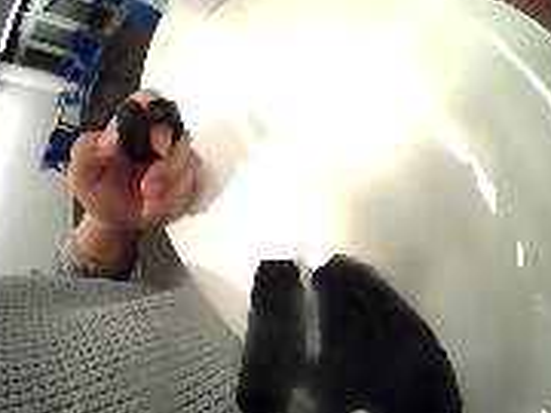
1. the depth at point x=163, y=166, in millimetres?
155 mm
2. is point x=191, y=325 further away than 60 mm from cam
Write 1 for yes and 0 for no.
1
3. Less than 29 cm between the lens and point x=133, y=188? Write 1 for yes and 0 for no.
1
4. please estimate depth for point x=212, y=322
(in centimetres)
16 cm
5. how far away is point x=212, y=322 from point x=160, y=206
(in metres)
0.10 m
